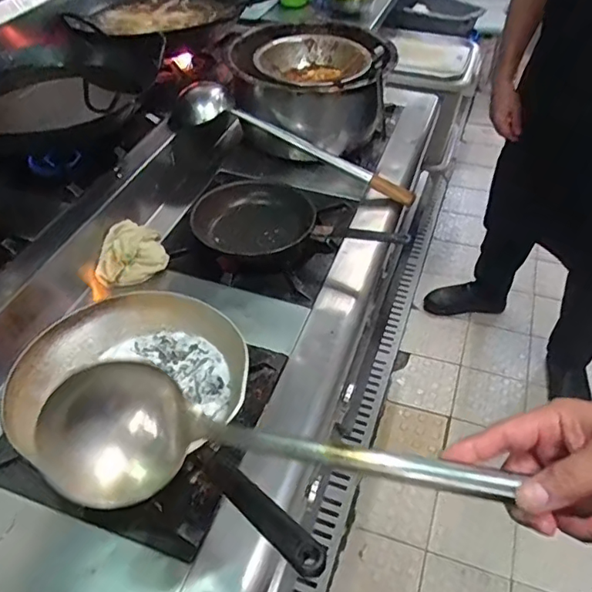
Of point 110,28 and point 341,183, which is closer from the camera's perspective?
point 341,183

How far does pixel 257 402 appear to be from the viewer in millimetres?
732

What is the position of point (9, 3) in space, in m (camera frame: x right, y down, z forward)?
(-0.570, -0.582, 1.082)

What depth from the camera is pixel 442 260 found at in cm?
213.8

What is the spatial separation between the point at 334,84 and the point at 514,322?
1.250m

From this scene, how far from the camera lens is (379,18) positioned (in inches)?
70.72

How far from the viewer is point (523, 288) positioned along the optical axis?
2002mm

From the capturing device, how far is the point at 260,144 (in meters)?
1.157

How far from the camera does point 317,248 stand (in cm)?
98.8

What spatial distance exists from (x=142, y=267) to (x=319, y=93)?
46.1 cm

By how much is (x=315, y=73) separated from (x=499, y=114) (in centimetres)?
54.5

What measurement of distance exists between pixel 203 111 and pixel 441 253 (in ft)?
4.532

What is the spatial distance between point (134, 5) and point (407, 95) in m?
0.680

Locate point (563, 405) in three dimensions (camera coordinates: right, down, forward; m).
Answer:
(0.184, 0.075, 0.375)

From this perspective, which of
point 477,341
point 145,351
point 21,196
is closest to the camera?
point 145,351

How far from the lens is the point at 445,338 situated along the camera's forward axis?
184.3cm

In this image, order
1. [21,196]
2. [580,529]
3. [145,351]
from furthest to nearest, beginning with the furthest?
[21,196]
[145,351]
[580,529]

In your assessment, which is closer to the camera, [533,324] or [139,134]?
[139,134]

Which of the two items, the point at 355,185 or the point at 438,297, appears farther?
the point at 438,297

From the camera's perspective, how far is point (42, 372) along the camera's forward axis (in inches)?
27.18

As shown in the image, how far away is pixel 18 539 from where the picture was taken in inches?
24.11

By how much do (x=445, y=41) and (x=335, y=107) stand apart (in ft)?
3.563

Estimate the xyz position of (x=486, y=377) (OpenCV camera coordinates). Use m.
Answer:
(0.605, 0.259, 1.731)
